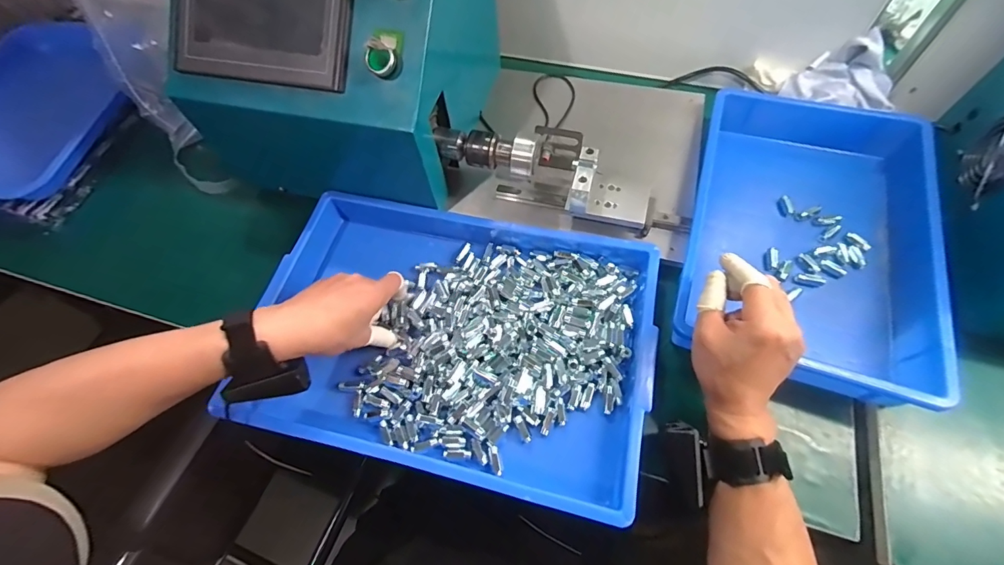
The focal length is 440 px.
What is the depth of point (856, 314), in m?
0.473
